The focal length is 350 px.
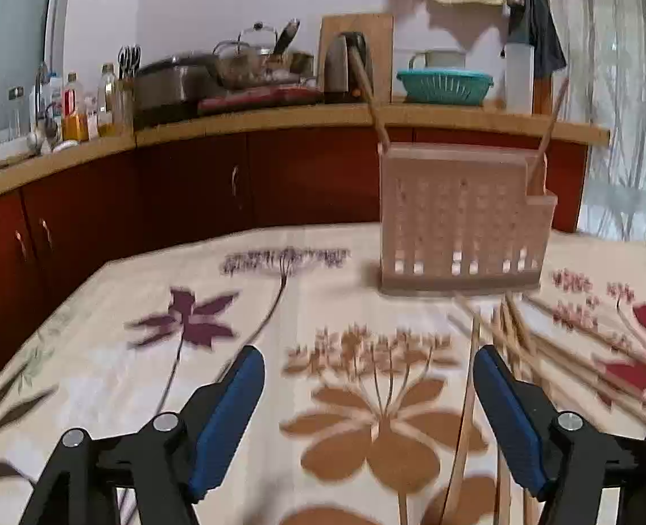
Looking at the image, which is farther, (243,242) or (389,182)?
(243,242)

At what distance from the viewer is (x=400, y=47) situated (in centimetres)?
102.7

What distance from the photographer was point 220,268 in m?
0.44

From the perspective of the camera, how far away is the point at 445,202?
0.987 feet

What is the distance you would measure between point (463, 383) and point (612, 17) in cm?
168.9

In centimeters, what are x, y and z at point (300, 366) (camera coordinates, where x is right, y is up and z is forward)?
(-1.9, -8.1, 26.7)

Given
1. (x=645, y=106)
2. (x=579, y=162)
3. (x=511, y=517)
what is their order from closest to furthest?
(x=511, y=517)
(x=579, y=162)
(x=645, y=106)

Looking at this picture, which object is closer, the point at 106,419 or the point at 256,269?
the point at 106,419

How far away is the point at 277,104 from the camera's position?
81.4 cm

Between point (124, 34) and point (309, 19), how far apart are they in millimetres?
913

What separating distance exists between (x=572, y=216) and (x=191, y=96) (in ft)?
3.56

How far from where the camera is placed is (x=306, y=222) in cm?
77.8

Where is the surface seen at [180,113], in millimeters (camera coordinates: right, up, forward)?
(-447, 447, 941)

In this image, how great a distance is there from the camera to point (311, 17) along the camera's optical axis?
1057 mm

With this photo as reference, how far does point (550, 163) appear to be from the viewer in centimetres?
57.3

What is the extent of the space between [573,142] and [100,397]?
822 millimetres

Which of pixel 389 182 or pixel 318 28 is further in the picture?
pixel 318 28

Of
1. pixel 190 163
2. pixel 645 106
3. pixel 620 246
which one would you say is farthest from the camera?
pixel 645 106

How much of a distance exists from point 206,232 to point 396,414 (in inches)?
30.04

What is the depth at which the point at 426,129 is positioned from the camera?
0.62 meters

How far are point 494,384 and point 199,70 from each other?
1146 mm

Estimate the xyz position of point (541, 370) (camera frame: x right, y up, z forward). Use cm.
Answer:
(16.6, -8.5, 22.3)

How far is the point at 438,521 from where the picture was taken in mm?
138
